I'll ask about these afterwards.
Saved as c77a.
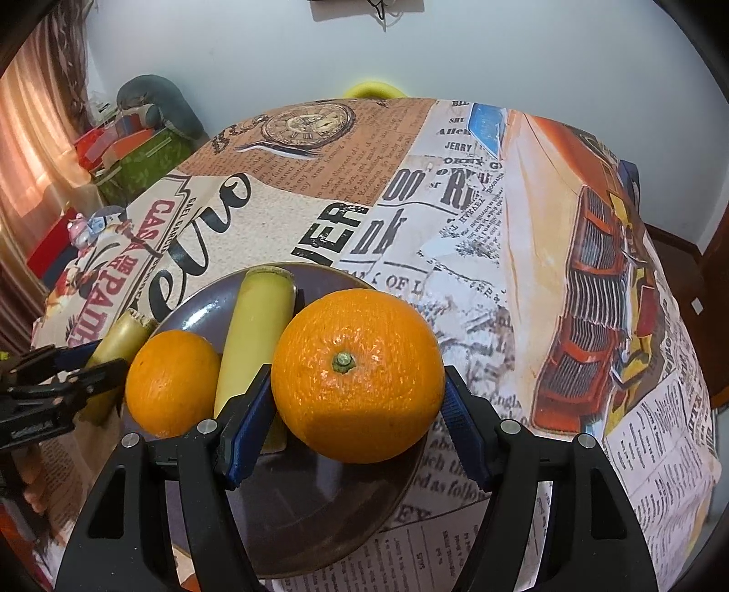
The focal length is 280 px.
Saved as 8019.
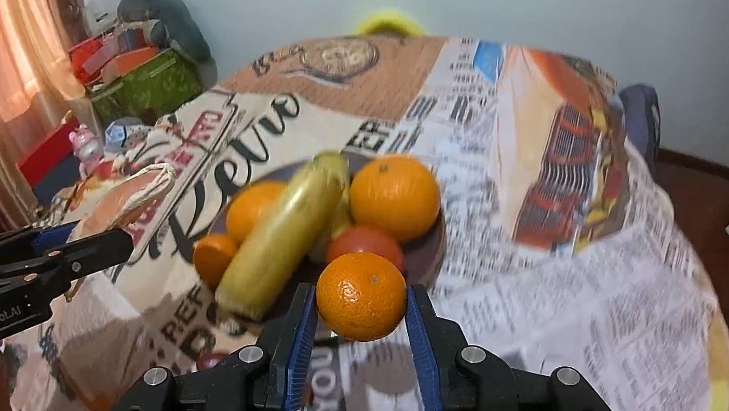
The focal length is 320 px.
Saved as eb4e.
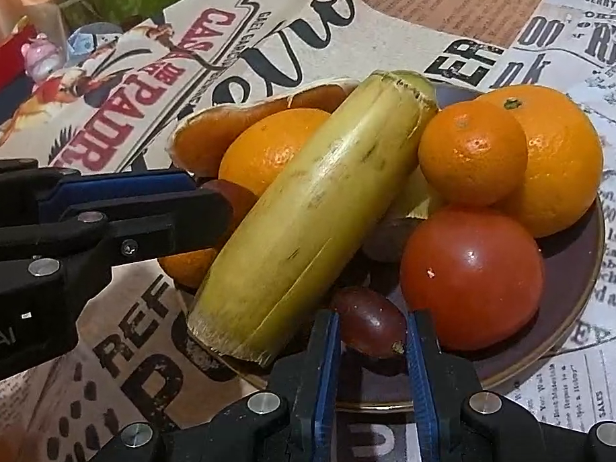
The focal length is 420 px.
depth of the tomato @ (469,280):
0.12 m
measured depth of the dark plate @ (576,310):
0.13 m
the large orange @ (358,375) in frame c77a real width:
0.06 m
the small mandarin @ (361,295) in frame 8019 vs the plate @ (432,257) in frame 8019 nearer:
the small mandarin
